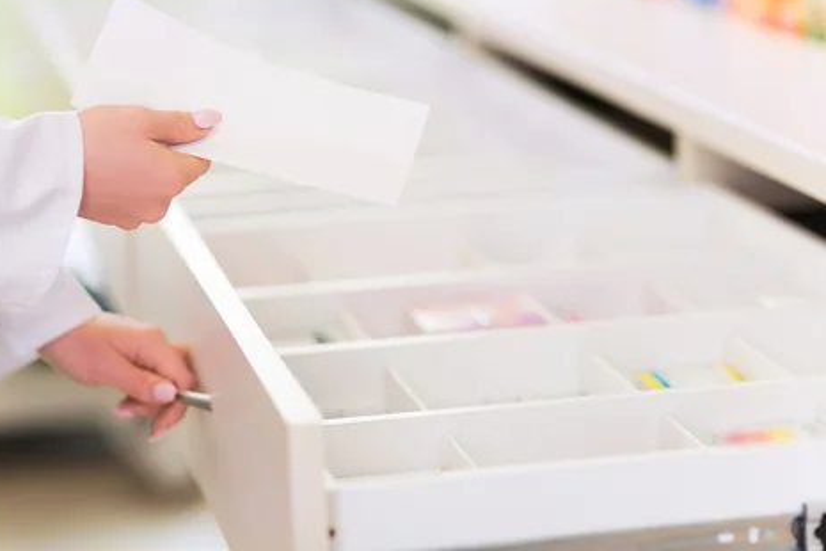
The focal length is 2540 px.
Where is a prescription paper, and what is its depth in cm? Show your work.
Location: (254, 107)
Endpoints: (95, 47), (411, 164)
Span in pixels = sqrt((411 - 95)**2 + (164 - 47)**2) = 337 px
True span ~ 20.0 cm
Distance = focal length * true span / span in pixels = 2540 * 20.0 / 337 = 150.7 cm
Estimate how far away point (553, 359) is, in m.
1.570
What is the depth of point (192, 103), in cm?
151.2
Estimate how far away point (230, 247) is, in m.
1.774
